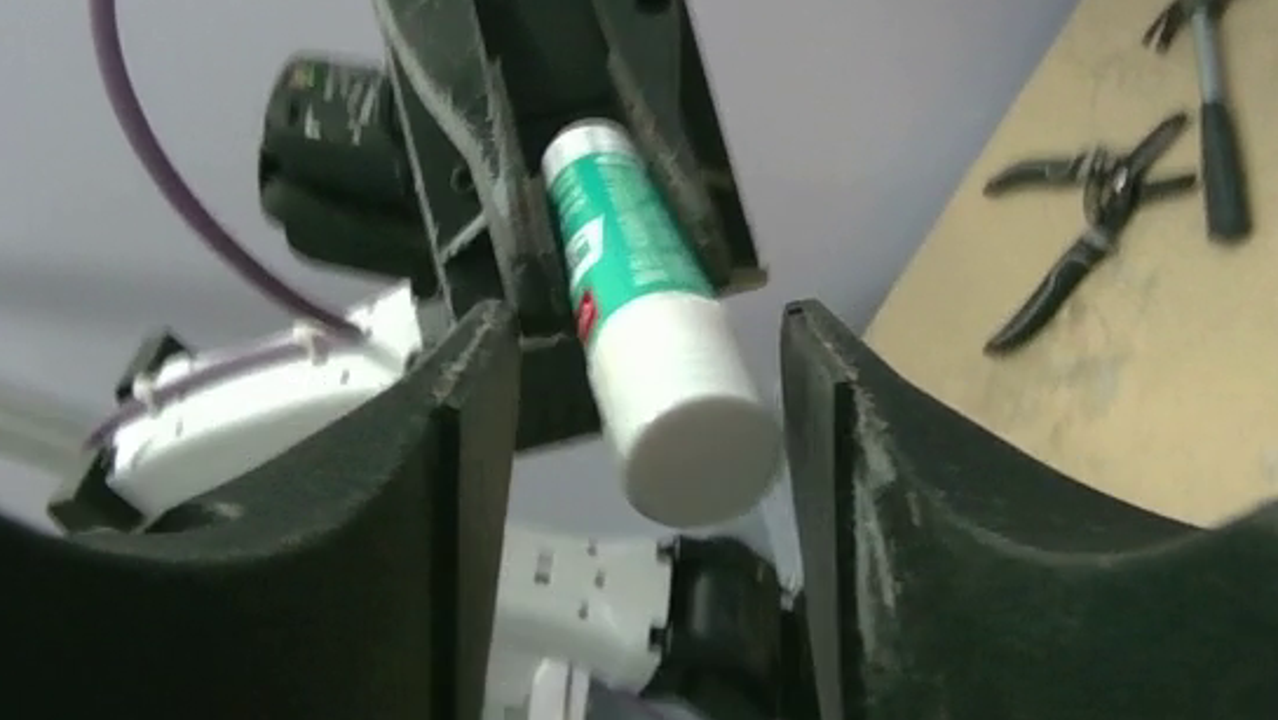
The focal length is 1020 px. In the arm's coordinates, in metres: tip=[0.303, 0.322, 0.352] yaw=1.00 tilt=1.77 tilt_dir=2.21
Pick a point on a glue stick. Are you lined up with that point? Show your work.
Glue stick: at (690, 420)
Going straight down, the gripper lands: below the picture
Error right in the picture ≈ 0.017 m
Error up in the picture ≈ -0.033 m (as if seen from straight overhead; perspective puts the point's pixel above the landing spot)
Picture right, in the arm's axes = (cos(yaw), sin(yaw)) = (cos(1.00), sin(1.00)) = (0.540, 0.841)
Picture up, in the arm's axes = (-sin(yaw), cos(yaw)) = (-0.841, 0.540)
Move = error right * picture right + error up * picture up = 0.017 * (0.540, 0.841) + (-0.033) * (-0.841, 0.540) = (0.037, -0.004) m
Goal = tip + move = (0.303, 0.322) + (0.037, -0.004) = (0.340, 0.318) m
Length of the move = sqrt(0.037^2 + (-0.004)^2) = 0.037 m
Lined up (within 0.02 m)? 0.037 >= 0.02, so no
